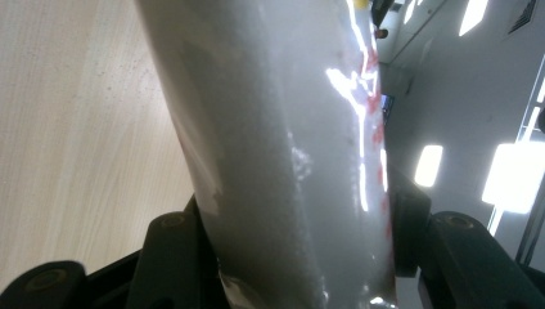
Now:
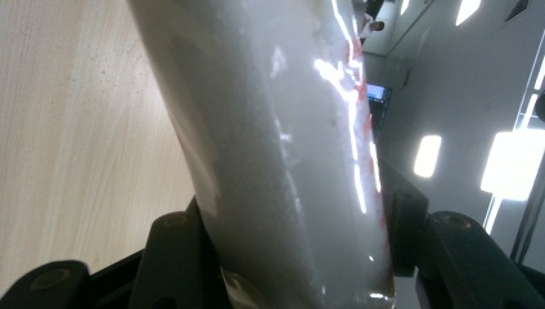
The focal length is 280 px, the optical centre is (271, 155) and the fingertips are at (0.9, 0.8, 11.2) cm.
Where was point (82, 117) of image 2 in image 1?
[87, 134]
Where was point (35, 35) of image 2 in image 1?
[43, 55]
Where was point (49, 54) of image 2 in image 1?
[56, 73]
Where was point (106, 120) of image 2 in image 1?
[110, 135]
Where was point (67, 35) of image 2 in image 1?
[75, 53]
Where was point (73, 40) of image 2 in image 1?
[81, 58]
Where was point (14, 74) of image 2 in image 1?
[21, 94]
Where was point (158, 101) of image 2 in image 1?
[163, 114]
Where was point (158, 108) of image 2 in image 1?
[163, 122]
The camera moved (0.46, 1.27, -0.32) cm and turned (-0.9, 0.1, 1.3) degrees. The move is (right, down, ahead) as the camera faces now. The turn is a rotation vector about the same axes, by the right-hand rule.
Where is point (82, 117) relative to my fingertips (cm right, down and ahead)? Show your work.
Same point in image 1: (87, 134)
Lens distortion: small
With the camera's turn undone = (87, 134) rotated by (0.9, -0.1, -1.3) degrees = (86, 134)
Disparity in y = 134 - 117 = 17 px
Pixels from centre = 134 - 155 = -21 px
Depth = (focal length · move down - pixels from centre · move ahead) / disparity = (280 · 1.27 - (-21) · (-0.32)) / 17 = (355.6 - 6.72) / 17 = 348.88 / 17 = 20.5 cm
Right of the camera ≈ -14.0 cm
Down from the camera ≈ -2.8 cm
Offset = (right, down, depth) - fingertips = (-14.0, -2.8, 20.5) - (0.9, 0.8, 11.2) = (-14.9, -3.6, 9.3) cm
Would the fingertips close on that exact spot? no
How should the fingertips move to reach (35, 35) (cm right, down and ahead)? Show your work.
Same point in image 1: (43, 55)
Lens distortion: small
With the camera's turn undone = (43, 55) rotated by (0.9, -0.1, -1.3) degrees = (39, 55)
Disparity in y = 55 - 35 = 20 px
Pixels from centre = 55 - 155 = -100 px
Depth = (focal length · move down - pixels from centre · move ahead) / disparity = (280 · 1.27 - (-100) · (-0.32)) / 20 = (355.6 - 32) / 20 = 323.6 / 20 = 16.2 cm
Right of the camera ≈ -13.8 cm
Down from the camera ≈ -7.0 cm
Offset = (right, down, depth) - fingertips = (-13.8, -7.0, 16.2) - (0.9, 0.8, 11.2) = (-14.7, -7.8, 5.0) cm
Would the fingertips close on that exact spot? no
